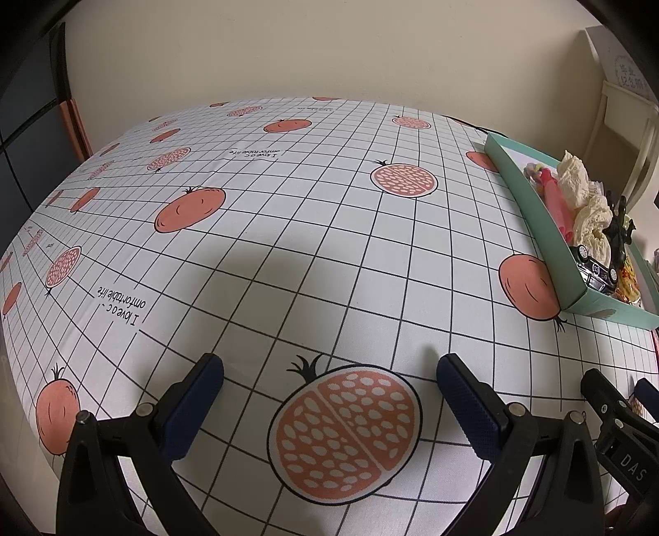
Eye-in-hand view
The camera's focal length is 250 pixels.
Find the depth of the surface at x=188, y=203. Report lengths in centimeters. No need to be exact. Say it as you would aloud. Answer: twenty centimetres
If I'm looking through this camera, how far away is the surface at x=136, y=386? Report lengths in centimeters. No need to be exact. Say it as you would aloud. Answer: ten centimetres
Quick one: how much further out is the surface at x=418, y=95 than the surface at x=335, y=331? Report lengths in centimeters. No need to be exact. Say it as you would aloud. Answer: twenty-nine centimetres
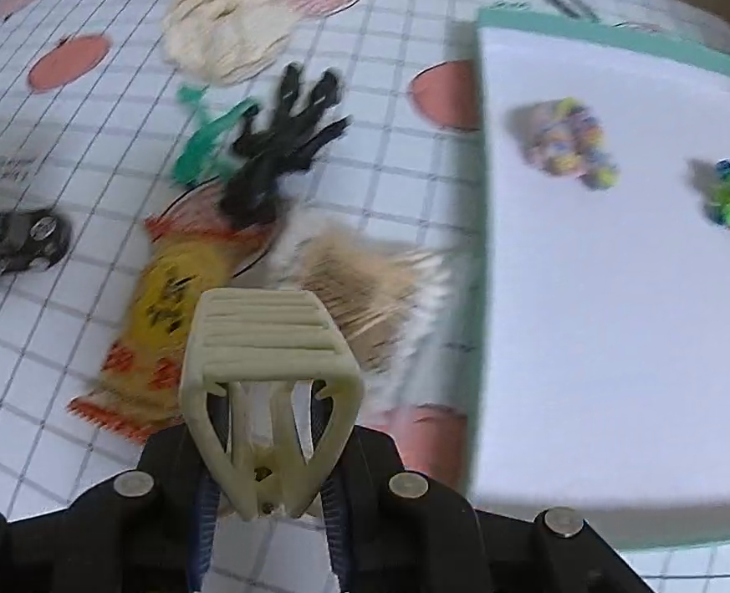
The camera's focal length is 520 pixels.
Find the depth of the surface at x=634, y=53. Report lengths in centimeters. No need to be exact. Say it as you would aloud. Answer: twenty-nine centimetres
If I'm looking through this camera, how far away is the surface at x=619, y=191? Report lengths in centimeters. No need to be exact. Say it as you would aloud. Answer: twenty-five centimetres
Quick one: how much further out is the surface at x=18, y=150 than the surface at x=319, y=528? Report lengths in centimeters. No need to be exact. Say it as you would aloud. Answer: eight centimetres
